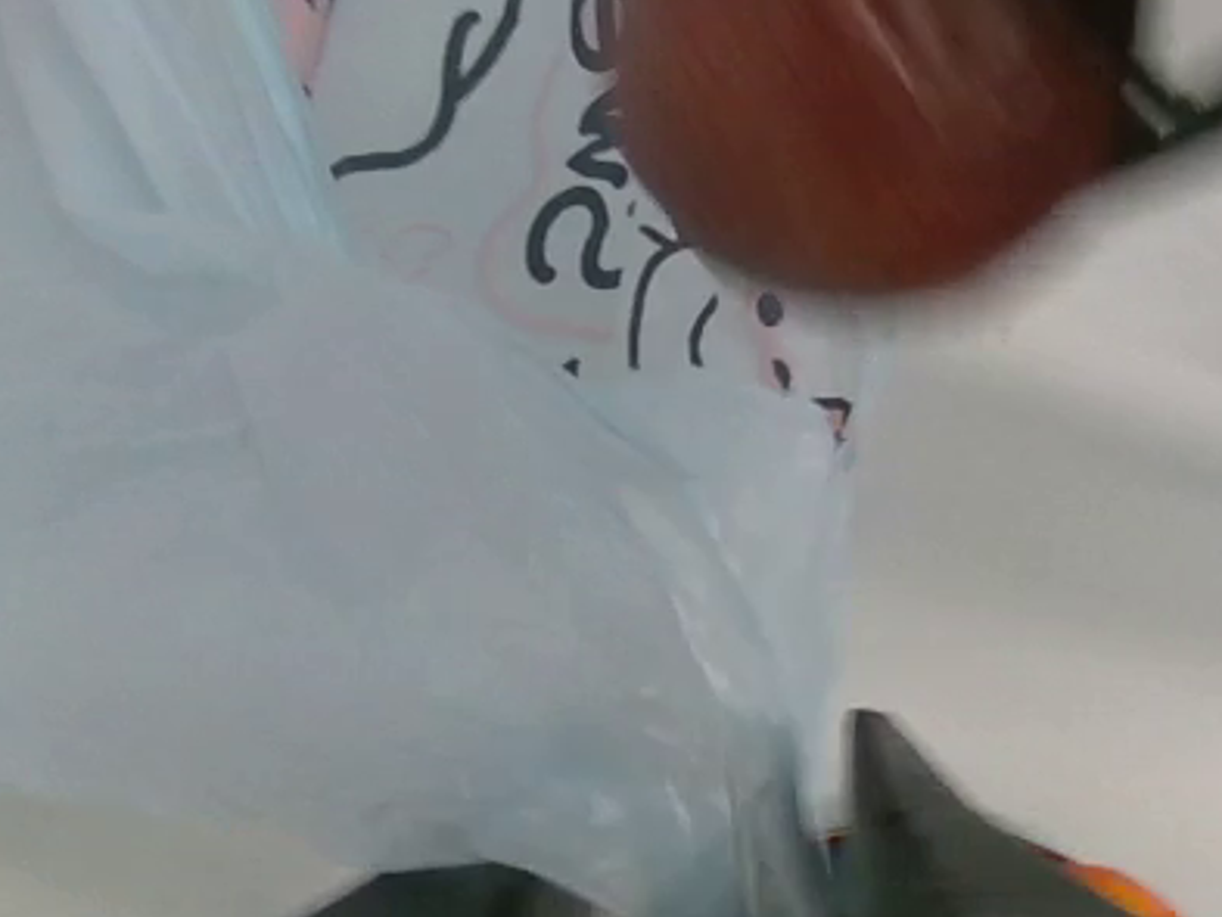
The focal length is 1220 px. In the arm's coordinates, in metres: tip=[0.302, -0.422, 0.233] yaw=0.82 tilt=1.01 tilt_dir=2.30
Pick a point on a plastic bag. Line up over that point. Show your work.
Plastic bag: pixel (4, 45)
Where the gripper would land: (627, 743)
Offset right in the picture ≈ -0.174 m
Offset up in the picture ≈ 0.192 m
Picture right, in the arm's axes = (cos(yaw), sin(yaw)) = (cos(0.82), sin(0.82)) = (0.682, 0.731)
Picture up, in the arm's axes = (-sin(yaw), cos(yaw)) = (-0.731, 0.682)
Move = offset right × picture right + offset up × picture up = -0.174 × (0.682, 0.731) + 0.192 × (-0.731, 0.682) = (-0.259, 0.004) m
New position = tip + move = (0.302, -0.422) + (-0.259, 0.004) = (0.043, -0.418) m
Distance to move = √((-0.259)² + 0.004²) = 0.259 m
Lined up already (within 0.02 m)? 0.259 ≥ 0.02, so no
